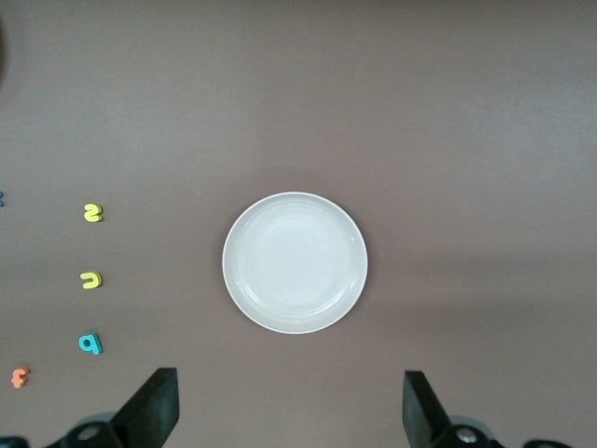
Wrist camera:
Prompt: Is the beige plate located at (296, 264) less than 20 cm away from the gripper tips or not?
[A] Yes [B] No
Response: [B] No

